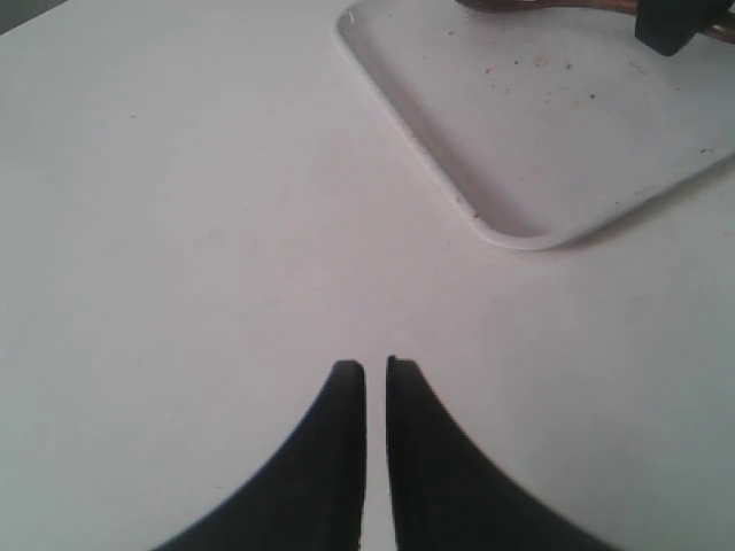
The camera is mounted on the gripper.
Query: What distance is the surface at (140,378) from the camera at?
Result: 32.7 cm
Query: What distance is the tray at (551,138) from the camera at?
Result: 36.2 cm
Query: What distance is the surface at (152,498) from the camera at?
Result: 28.4 cm
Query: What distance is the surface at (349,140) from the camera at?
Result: 40.2 cm
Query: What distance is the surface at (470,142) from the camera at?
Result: 37.5 cm
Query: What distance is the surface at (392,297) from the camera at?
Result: 32.0 cm
